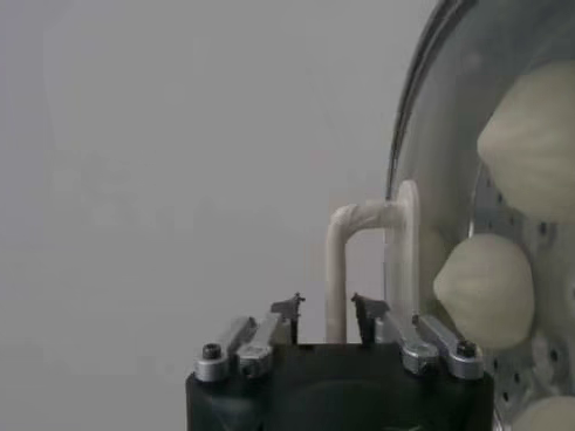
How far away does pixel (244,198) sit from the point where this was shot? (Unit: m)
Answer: 0.526
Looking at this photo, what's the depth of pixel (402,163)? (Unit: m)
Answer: 0.287
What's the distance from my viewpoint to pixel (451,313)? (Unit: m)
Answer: 0.256
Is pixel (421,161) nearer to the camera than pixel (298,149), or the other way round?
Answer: pixel (421,161)
